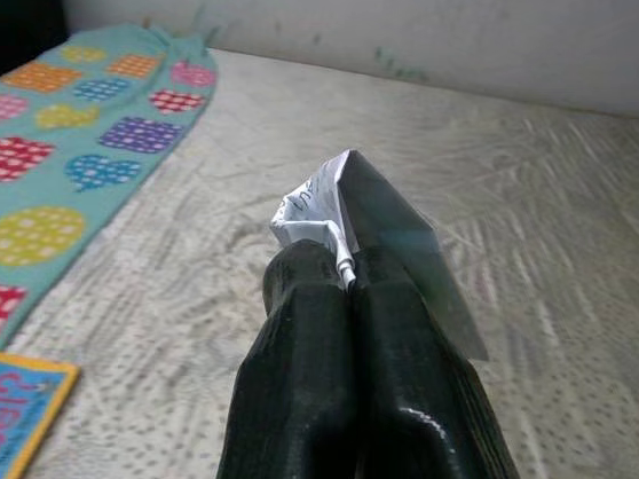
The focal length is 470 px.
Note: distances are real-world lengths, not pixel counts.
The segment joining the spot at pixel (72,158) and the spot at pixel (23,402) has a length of 491 mm.
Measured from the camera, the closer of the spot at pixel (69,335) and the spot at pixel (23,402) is the spot at pixel (23,402).
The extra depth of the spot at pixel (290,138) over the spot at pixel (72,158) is 172 mm.
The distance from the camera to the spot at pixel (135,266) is 622 mm.
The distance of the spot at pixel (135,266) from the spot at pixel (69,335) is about 129 mm.
